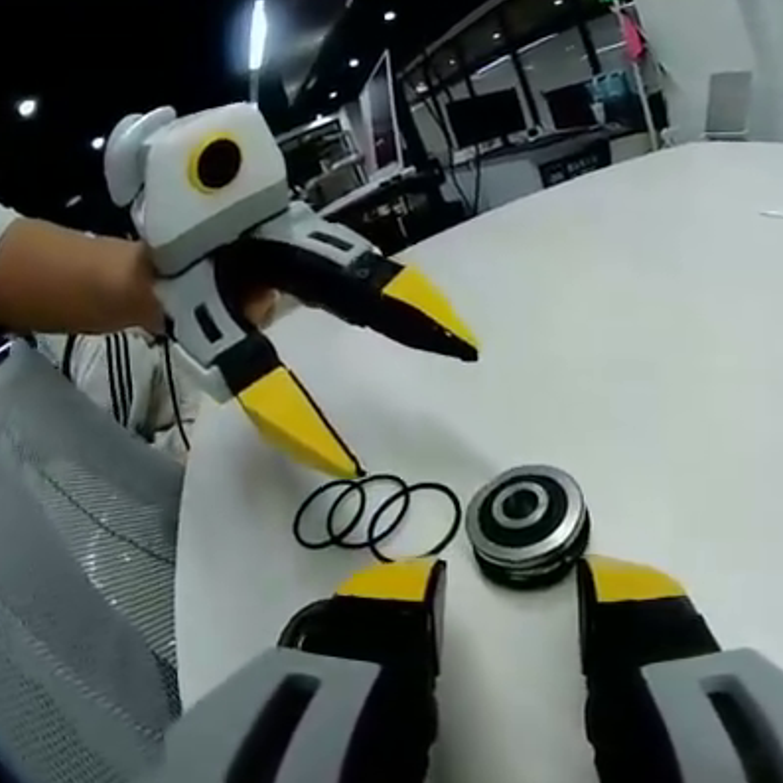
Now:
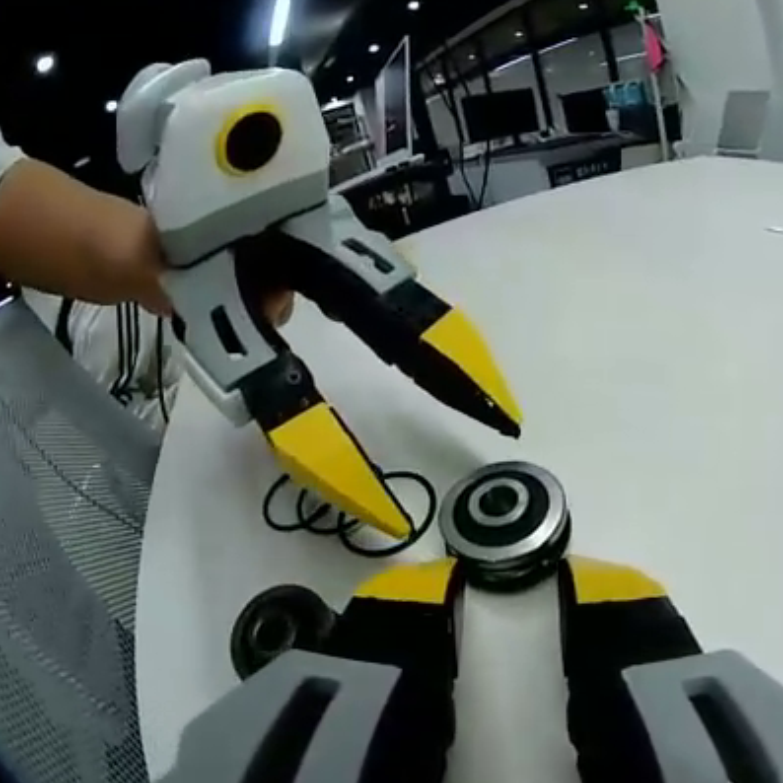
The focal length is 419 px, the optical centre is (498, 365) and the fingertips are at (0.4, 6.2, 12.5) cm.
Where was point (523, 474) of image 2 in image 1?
[542, 477]
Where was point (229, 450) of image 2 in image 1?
[254, 470]
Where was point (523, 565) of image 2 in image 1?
[544, 563]
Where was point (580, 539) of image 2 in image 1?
[598, 536]
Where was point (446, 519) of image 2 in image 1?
[472, 525]
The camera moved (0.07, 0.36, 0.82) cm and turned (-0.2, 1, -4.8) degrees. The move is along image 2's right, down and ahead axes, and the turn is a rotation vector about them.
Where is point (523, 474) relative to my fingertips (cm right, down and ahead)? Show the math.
Same point in image 1: (542, 477)
Lens distortion: small
With the camera's turn undone = (542, 477) rotated by (0.2, -1, 4.8) degrees = (525, 478)
Disparity in y = 478 - 474 = 4 px, too small to triangulate
Depth ≈ 13.8 cm
Right of the camera = (x - centre x) * depth / focal length = (523 - 498) * 13.8 / 419 = 0.8 cm
Down from the camera = (y - centre y) * depth / focal length = (474 - 365) * 13.8 / 419 = 3.6 cm
Offset = (right, down, depth) - fingertips = (0.8, 3.6, 13.8) - (0.4, 6.2, 12.5) = (0.4, -2.6, 1.3) cm
Is that point where the fingertips would close? no
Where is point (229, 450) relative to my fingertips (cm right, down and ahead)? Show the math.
Same point in image 1: (254, 470)
Lens distortion: too large to triangulate
Depth ≈ 22.5 cm
Right of the camera ≈ -17.2 cm
Down from the camera ≈ 5.5 cm
Offset = (right, down, depth) - fingertips = (-17.2, 5.5, 22.5) - (0.4, 6.2, 12.5) = (-17.6, -0.7, 10.0) cm
Is that point where the fingertips would close? no
